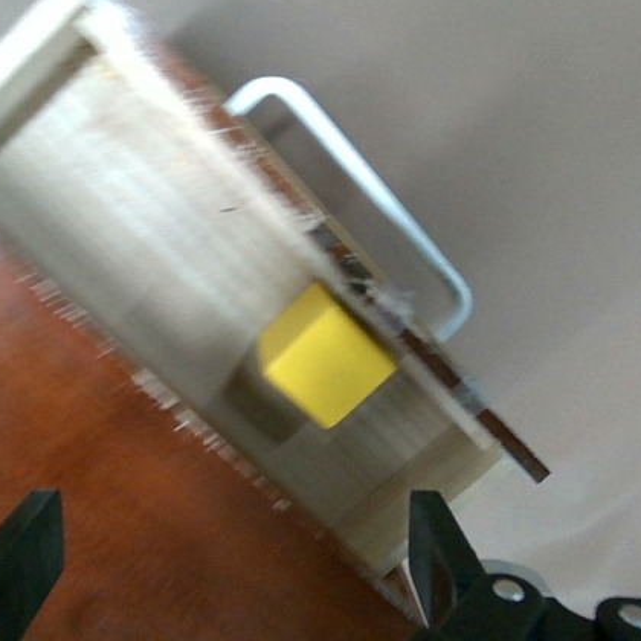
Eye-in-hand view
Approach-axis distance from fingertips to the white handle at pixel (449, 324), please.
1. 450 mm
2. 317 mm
2.
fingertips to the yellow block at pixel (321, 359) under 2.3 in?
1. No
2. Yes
1.
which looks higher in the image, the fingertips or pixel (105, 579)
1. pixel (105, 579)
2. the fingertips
2.
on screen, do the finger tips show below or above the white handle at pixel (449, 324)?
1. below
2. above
1.
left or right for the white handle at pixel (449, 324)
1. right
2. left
1.
